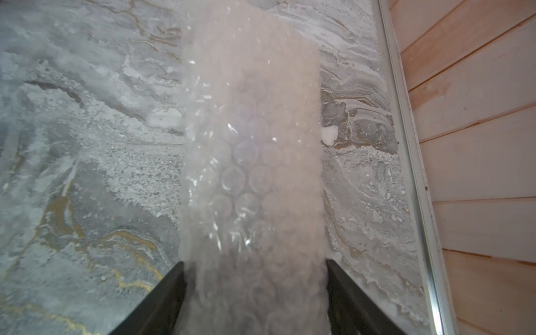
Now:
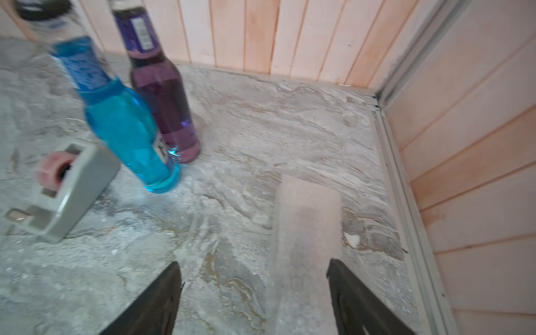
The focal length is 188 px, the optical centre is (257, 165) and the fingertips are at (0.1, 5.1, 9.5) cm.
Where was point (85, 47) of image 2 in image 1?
out of view
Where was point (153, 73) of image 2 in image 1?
out of view
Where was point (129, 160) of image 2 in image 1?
out of view
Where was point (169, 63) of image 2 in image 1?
out of view
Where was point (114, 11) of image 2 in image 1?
out of view
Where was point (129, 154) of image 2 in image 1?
out of view
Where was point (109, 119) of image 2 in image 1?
out of view
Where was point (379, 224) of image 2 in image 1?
[366, 105]
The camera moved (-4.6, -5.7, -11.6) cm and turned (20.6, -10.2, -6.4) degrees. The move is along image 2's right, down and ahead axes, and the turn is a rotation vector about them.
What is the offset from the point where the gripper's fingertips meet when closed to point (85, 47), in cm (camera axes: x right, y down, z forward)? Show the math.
Same point in image 1: out of view, so can't triangulate
Depth ~ 12.9 cm
Right of the camera ~ -11.8 cm
Down from the camera ~ -7.6 cm
Offset = (right, down, depth) - fingertips = (-11.8, -7.6, 12.9) - (0.1, 5.1, 9.5) = (-11.9, -12.7, 3.4) cm
Between the fingers? no
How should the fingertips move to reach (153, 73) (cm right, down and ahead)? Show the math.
Same point in image 1: out of view, so can't triangulate
Depth ~ 18.7 cm
Right of the camera ~ -10.4 cm
Down from the camera ~ -8.6 cm
Offset = (right, down, depth) - fingertips = (-10.4, -8.6, 18.7) - (0.1, 5.1, 9.5) = (-10.5, -13.7, 9.2) cm
Between the fingers? no
